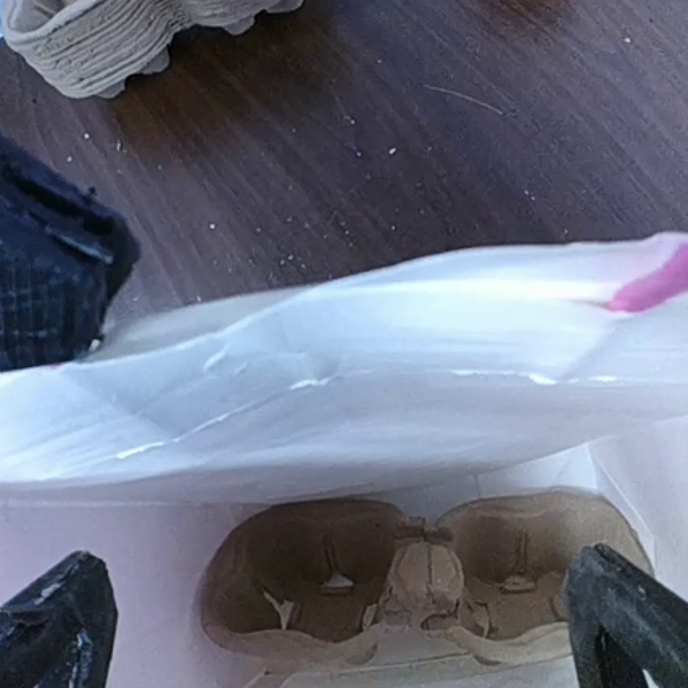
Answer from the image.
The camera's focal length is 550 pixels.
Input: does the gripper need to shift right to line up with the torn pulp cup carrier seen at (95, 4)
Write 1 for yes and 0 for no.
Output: 0
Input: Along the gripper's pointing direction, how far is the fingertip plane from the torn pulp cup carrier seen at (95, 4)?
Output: 26 cm from the fingertips.
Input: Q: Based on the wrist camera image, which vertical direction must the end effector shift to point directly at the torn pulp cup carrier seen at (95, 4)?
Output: It has to go up to point at the torn pulp cup carrier seen at (95, 4).
